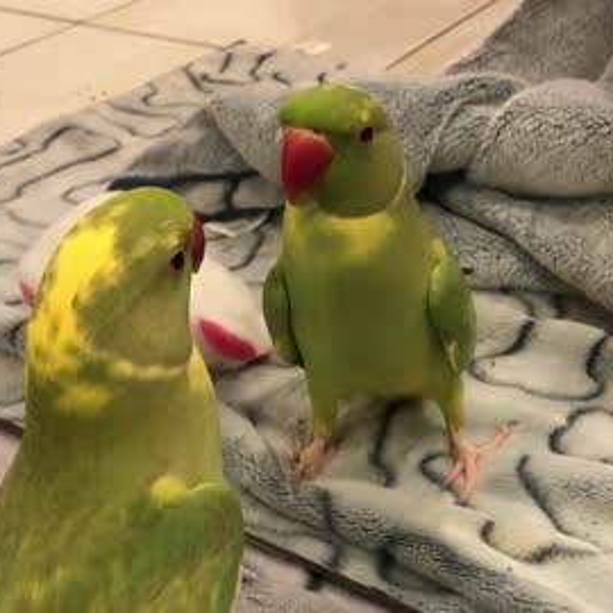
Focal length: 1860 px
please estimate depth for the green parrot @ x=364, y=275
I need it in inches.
Close to 26.7 inches.
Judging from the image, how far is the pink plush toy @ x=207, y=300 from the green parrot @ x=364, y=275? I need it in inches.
I'd say 4.5 inches.
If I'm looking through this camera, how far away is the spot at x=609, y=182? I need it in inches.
It's roughly 33.2 inches from the lens.
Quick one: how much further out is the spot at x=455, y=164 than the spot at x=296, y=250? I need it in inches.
Close to 7.7 inches.
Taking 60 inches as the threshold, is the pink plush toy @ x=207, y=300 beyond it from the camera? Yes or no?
no
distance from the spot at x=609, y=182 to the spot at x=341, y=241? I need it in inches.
About 8.3 inches apart.
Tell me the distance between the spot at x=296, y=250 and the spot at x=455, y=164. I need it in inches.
8.4 inches or so.
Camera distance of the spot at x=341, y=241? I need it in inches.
Maybe 26.6 inches.
